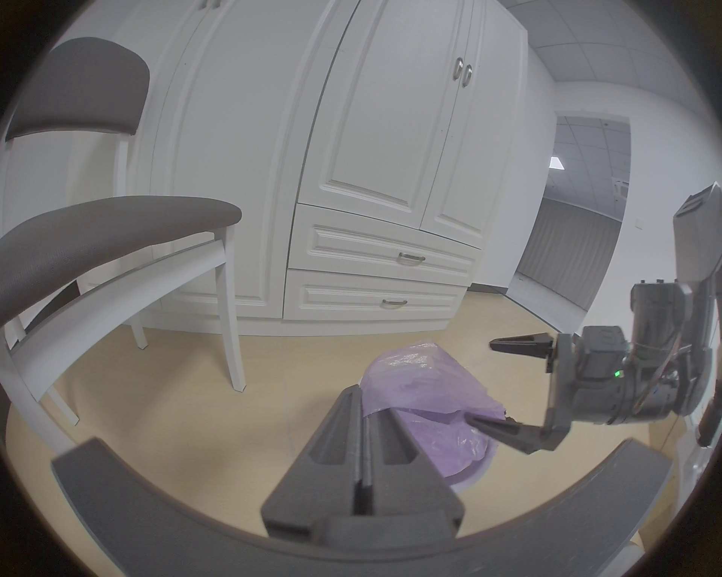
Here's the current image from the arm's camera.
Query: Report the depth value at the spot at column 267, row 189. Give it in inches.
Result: Maybe 16.7 in.
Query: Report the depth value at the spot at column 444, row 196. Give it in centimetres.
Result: Maybe 59.9 cm.
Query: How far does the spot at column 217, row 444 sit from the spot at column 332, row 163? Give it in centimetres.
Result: I get 71.1 cm.
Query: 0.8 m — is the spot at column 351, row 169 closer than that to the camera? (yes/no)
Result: Yes.
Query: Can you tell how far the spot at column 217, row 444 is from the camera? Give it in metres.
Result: About 0.282 m from the camera.
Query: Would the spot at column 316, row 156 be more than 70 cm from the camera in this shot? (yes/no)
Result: No.
